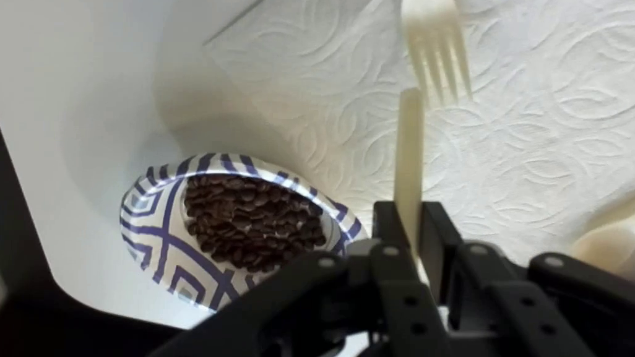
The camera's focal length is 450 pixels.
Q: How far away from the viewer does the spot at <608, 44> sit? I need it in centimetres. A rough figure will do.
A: 20cm
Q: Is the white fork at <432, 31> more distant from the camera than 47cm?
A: No
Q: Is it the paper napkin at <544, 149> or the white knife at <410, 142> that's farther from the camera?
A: The paper napkin
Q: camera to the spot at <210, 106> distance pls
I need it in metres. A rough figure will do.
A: 0.24m
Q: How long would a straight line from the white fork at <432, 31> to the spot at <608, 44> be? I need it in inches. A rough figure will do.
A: 3in
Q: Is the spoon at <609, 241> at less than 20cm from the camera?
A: No
